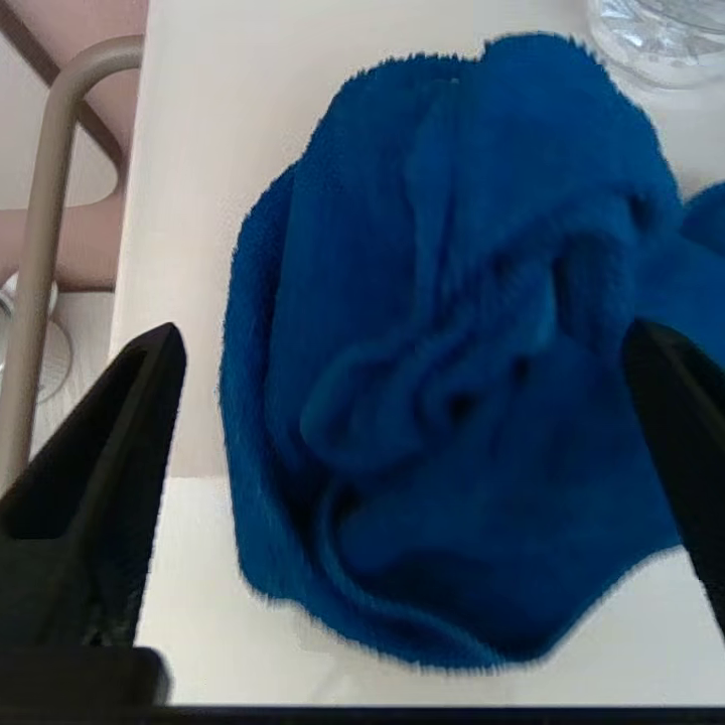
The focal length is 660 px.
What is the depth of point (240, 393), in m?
0.17
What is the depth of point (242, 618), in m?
0.19
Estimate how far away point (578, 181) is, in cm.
11.4
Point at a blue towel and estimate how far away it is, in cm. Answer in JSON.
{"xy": [471, 233], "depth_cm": 12.3}
